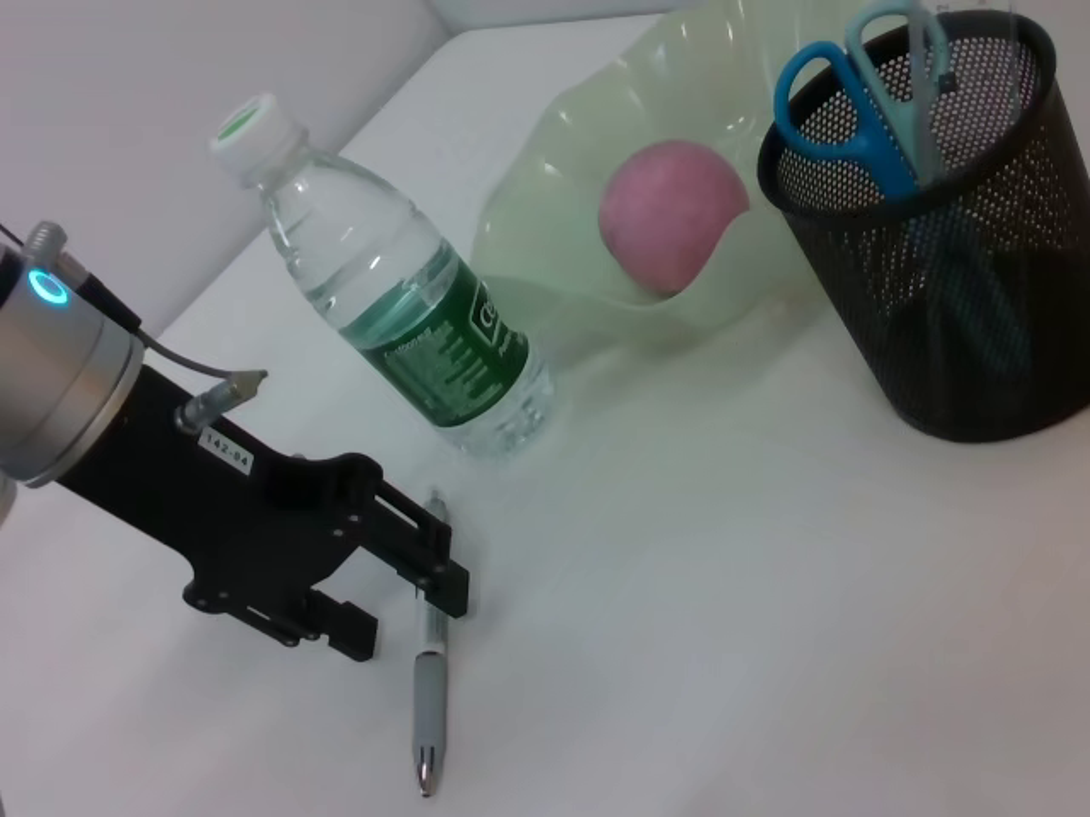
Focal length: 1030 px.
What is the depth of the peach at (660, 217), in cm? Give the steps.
True span ~ 6.3 cm
Endpoints: (621, 268), (713, 150)
Span in pixels = sqrt((713 - 621)**2 + (268 - 150)**2) = 150 px
Depth = focal length * true span / span in pixels = 1030 * 6.3 / 150 = 43.3 cm
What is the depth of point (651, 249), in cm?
43.6
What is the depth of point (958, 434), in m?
0.33
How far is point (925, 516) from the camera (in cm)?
32.3
